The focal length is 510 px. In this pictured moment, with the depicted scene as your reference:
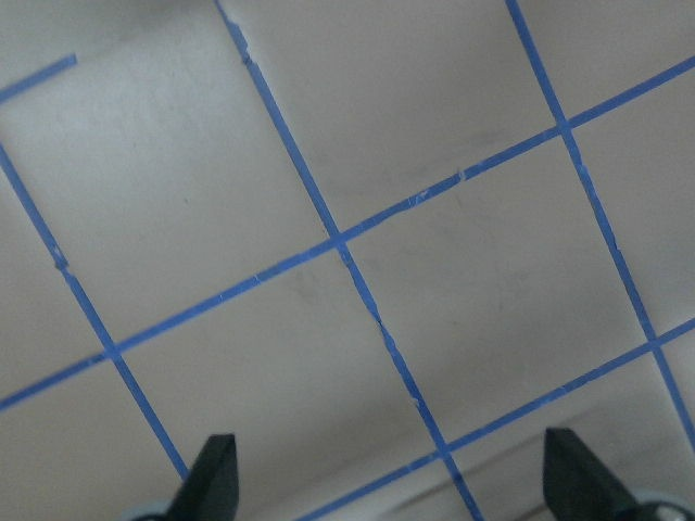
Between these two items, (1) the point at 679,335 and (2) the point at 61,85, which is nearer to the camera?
(2) the point at 61,85

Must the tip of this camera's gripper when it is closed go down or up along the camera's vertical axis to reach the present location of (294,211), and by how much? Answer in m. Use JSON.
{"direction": "up", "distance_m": 0.105}

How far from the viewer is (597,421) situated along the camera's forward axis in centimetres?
51.1

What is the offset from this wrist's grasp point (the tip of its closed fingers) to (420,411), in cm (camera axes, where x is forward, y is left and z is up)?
(34.3, -5.9, -9.3)

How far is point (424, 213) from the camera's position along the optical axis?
48.5 cm

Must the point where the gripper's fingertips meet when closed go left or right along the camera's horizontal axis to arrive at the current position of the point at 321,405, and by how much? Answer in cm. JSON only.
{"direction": "left", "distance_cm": 3.9}

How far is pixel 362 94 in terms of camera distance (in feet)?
1.548

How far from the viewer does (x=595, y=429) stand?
0.512 m

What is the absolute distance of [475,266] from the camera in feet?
1.612

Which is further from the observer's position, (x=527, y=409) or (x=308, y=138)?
(x=527, y=409)

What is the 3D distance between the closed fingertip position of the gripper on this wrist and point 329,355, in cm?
33.8

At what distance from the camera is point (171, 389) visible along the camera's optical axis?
49.2 centimetres

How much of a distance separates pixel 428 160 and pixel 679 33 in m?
0.268

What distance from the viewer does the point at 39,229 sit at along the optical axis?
473mm

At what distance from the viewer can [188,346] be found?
48.9 centimetres

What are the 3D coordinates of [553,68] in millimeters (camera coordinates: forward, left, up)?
(476, -192, 181)

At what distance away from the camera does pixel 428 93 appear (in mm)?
474

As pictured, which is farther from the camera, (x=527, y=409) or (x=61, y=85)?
(x=527, y=409)

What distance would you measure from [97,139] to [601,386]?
544 millimetres

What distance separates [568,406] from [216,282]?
370mm

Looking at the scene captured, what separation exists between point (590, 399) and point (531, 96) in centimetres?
30.6

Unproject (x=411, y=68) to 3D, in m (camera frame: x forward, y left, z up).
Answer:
(0.471, -0.057, 0.179)

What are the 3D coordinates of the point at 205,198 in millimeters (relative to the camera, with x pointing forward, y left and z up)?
(476, 136, 59)

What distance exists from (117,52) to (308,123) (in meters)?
0.185

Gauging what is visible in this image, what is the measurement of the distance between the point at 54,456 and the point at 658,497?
2.009ft
